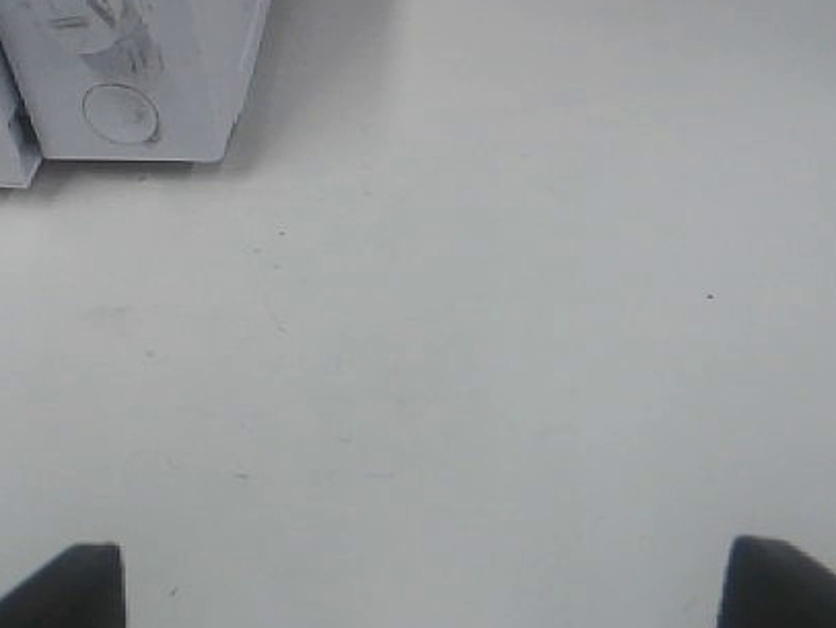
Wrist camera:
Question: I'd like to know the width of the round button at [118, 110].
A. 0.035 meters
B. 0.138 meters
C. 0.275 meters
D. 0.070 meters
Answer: A

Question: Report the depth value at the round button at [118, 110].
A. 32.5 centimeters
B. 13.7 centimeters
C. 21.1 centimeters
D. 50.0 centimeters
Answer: D

